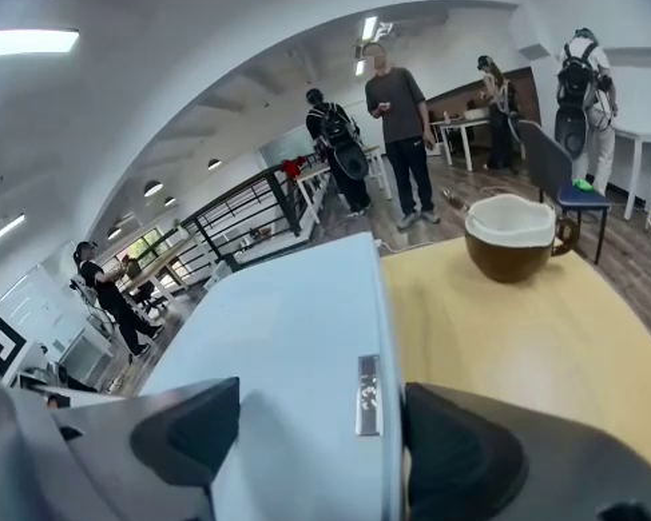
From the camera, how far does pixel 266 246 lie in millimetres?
2925

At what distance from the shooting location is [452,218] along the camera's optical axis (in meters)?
1.812

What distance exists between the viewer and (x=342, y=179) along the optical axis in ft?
8.488

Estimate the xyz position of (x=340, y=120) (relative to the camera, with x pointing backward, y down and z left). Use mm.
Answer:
(-2227, -1698, -184)

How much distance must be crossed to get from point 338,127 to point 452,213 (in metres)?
1.613

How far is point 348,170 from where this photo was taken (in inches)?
91.99

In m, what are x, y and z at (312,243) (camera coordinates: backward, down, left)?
(-2.542, -0.213, 0.168)

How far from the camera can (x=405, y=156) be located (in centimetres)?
169.3

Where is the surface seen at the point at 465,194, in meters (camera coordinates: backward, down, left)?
(-2.153, -0.834, -1.693)

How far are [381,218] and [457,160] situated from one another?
2.700m

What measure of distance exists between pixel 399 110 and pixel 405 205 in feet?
2.864

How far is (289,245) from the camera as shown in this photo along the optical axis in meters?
2.621

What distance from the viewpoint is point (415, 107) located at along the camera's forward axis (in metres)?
1.464

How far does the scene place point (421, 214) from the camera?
77.63 inches

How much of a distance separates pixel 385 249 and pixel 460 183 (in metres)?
1.821

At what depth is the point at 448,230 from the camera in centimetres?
166.9
